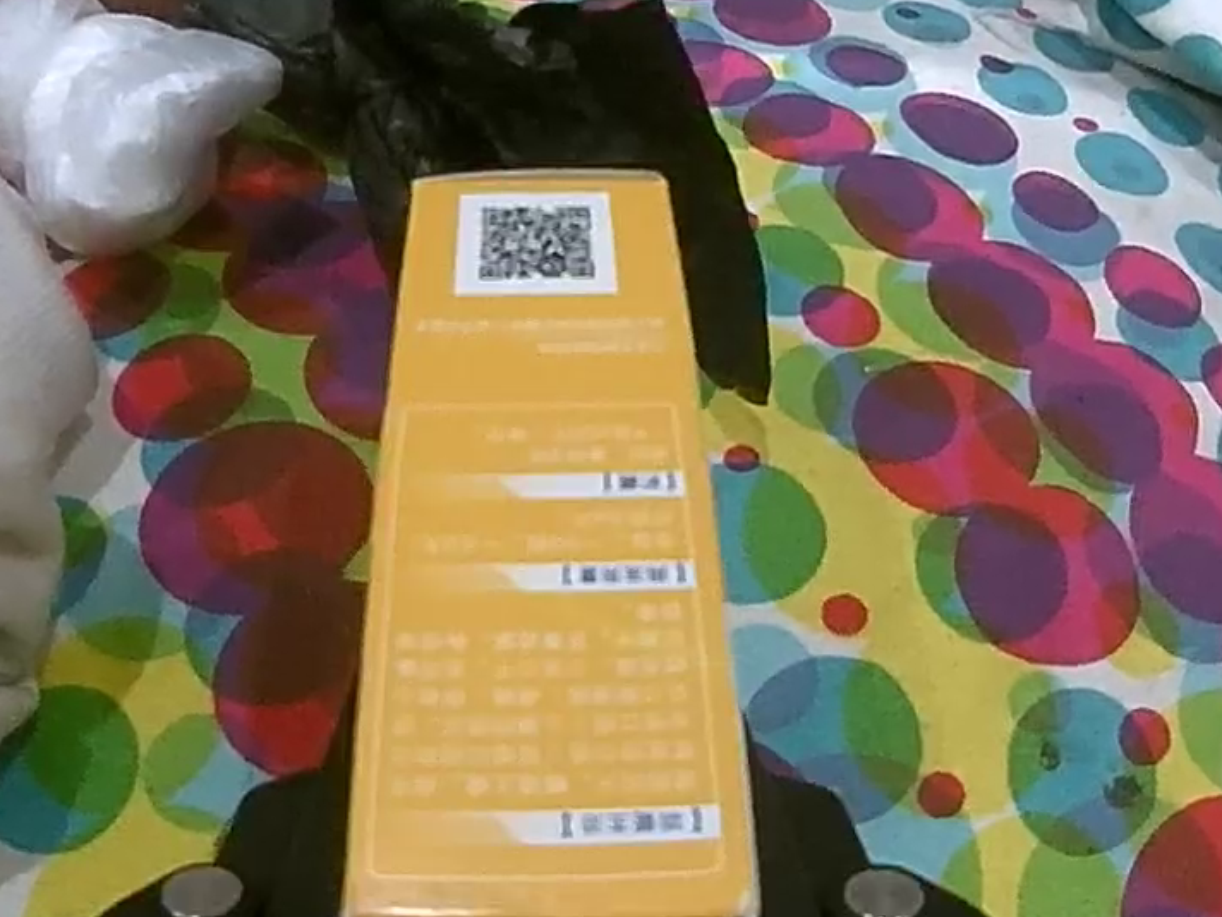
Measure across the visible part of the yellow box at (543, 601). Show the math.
Actual span ≈ 3.0 cm
Edges: (369, 601), (721, 601)
Span in pixels = 721 - 369 = 352 px
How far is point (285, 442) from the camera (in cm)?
16.1
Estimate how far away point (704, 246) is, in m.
0.143
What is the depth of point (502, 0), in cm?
25.2
